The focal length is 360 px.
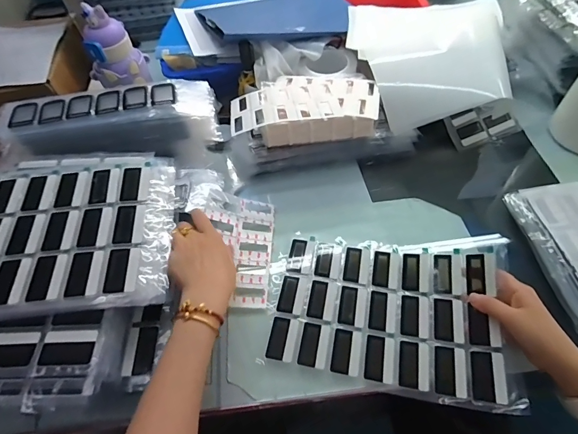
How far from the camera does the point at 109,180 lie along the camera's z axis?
1.535 ft

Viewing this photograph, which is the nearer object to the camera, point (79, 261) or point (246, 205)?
point (79, 261)

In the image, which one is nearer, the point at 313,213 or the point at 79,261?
the point at 79,261

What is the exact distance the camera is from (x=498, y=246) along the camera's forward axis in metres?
0.463

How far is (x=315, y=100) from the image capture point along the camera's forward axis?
0.572 m

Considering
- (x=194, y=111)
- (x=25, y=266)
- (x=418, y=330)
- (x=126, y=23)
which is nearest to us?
(x=25, y=266)

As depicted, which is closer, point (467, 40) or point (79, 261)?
point (79, 261)

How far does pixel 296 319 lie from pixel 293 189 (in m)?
0.223

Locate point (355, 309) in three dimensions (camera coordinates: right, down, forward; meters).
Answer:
(0.090, 0.124, 0.482)

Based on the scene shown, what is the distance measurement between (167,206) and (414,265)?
13.69 inches

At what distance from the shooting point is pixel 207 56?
66.8 centimetres

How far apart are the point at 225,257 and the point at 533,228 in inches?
17.46

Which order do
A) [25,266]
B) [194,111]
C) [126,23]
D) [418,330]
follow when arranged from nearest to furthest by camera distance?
[25,266]
[418,330]
[194,111]
[126,23]

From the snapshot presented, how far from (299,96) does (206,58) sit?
0.217 m

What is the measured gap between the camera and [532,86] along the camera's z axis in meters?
0.666

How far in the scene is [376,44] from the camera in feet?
2.033

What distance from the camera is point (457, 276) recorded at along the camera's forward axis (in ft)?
1.576

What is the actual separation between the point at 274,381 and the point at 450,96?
1.630 ft

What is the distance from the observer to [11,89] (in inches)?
29.17

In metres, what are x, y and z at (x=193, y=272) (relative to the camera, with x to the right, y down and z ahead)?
(-0.113, 0.065, 0.420)

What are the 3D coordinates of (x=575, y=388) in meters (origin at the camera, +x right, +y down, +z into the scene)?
(0.308, 0.184, 0.385)

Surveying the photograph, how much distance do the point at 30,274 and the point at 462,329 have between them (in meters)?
0.515

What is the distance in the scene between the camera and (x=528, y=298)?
16.43 inches
